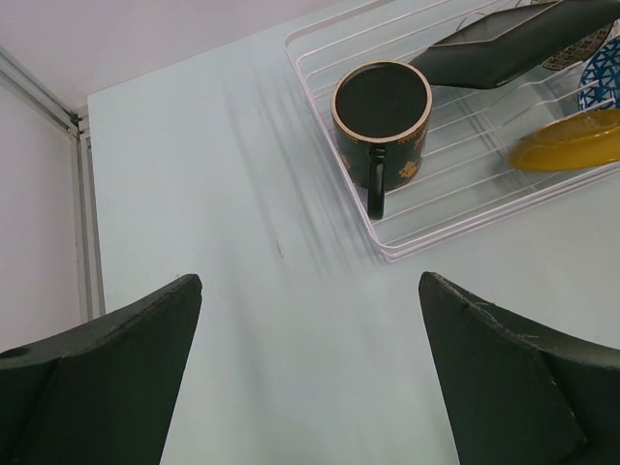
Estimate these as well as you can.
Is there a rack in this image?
Yes.
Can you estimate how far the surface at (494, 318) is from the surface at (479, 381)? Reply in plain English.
The surface at (479, 381) and the surface at (494, 318) sit about 1.6 centimetres from each other.
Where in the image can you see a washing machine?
I can't see the washing machine here.
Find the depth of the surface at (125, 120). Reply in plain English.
The distance from the camera to the surface at (125, 120) is 60.3 centimetres.
